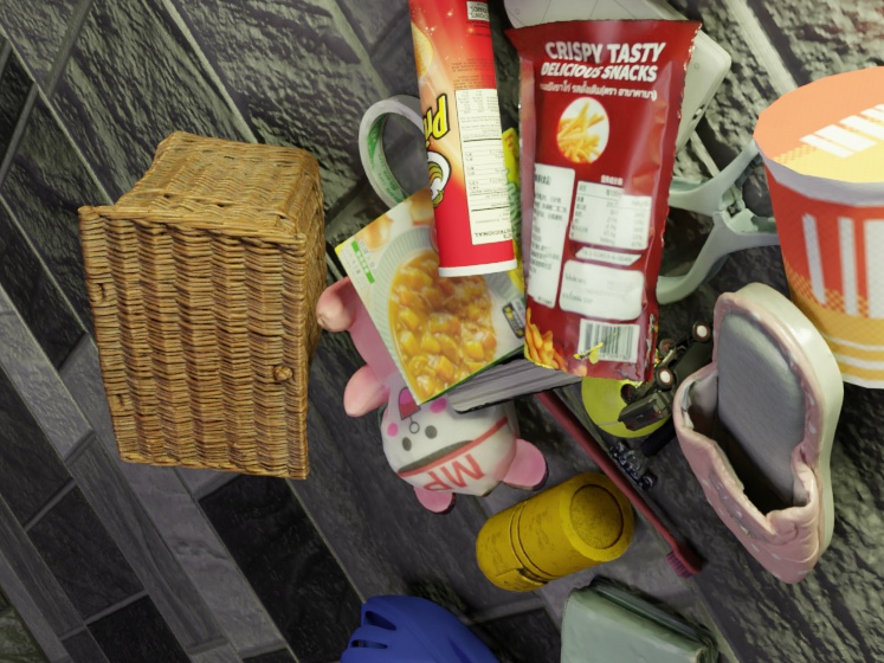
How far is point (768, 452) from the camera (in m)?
0.61
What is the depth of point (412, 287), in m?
0.75
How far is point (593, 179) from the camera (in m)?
0.62
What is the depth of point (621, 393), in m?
0.70
